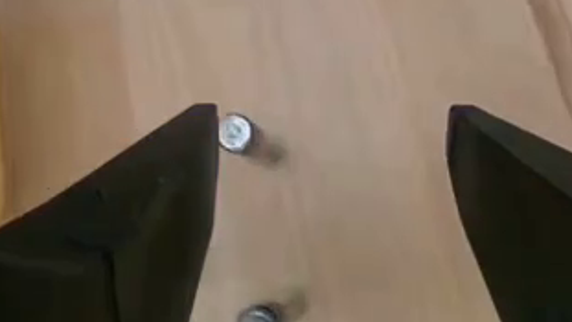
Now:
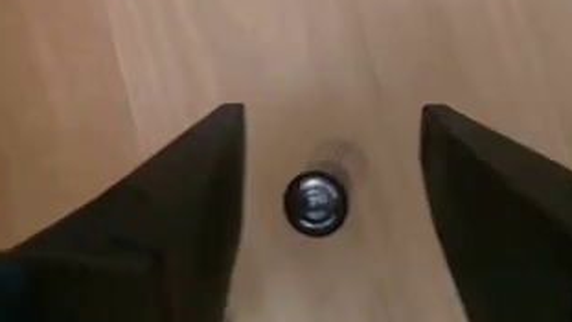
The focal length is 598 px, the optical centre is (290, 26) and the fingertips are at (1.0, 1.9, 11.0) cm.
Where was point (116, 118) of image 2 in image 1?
[122, 121]
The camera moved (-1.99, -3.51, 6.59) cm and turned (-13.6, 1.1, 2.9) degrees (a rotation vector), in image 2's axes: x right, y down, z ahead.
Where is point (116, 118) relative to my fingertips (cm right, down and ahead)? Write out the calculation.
In image 1: (122, 121)
Lens distortion: small
Without the rotation = (122, 121) rotated by (13.6, -1.1, -2.9) degrees = (113, -13)
Shift in y = -13 - 118 = -131 px
Pixels from centre = -13 - 26 = -39 px
Depth = (focal length * move down - pixels from centre * move ahead) / shift = (598 * (-3.51) - (-39) * 6.59) / (-131) = (-2098.98 - (-257.01)) / (-131) = -1841.97 / (-131) = 14.1 cm
Right of the camera = (x - centre x) * depth / focal length = (116 - 290) * 14.1 / 598 = -4.1 cm
Down from the camera = (y - centre y) * depth / focal length = (118 - 26) * 14.1 / 598 = 2.2 cm
From the fingertips = (right, down, depth) - fingertips = (-4.1, 2.2, 14.1) - (1.0, 1.9, 11.0) = (-5.1, 0.3, 3.1) cm
Between the fingers? no
